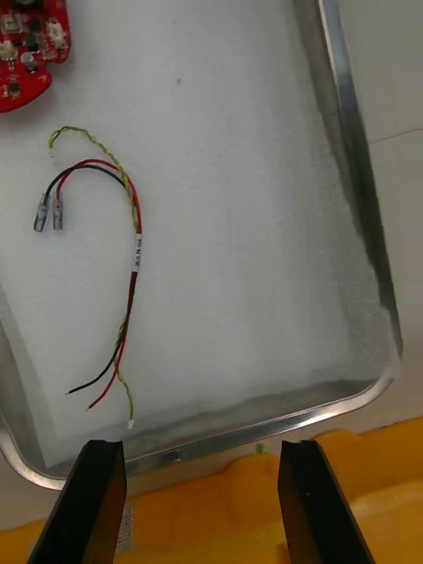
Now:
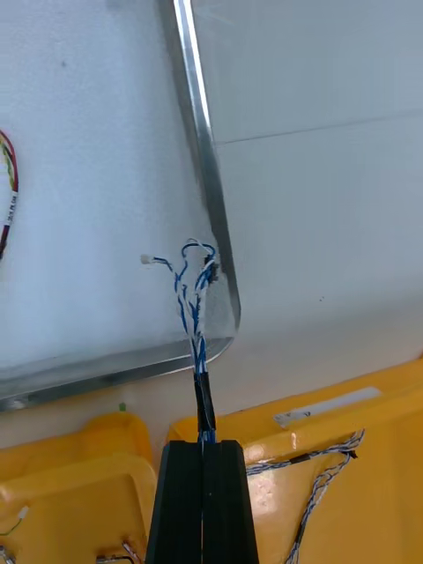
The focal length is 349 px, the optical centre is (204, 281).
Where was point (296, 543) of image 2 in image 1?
out of view
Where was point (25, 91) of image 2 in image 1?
[141, 120]
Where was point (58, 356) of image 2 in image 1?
[194, 403]
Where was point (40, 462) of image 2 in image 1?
[195, 523]
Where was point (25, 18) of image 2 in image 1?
[136, 37]
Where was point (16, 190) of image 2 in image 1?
[140, 232]
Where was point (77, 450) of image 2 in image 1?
[230, 508]
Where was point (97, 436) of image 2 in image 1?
[241, 485]
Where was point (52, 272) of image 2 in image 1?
[182, 316]
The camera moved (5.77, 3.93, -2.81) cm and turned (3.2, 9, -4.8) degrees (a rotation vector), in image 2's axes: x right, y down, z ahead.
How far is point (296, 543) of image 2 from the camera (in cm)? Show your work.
In image 1: out of view, so can't triangulate
Depth by eye ≈ 33.6 cm
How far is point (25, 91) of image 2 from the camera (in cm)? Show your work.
In image 1: (141, 120)
Lens distortion: small
With the camera's turn undone = (141, 120) rotated by (-3.2, -9, 4.8) degrees = (98, 130)
Shift in x = 98 − 25 = 73 px
Pixels from centre = 98 − 204 = -106 px
Depth = (focal length × move right − pixels from centre × move ahead) / shift = (349 × 5.77 − (-106) × (-2.81)) / 73 = (2013.73 − 297.86) / 73 = 1715.87 / 73 = 23.5 cm
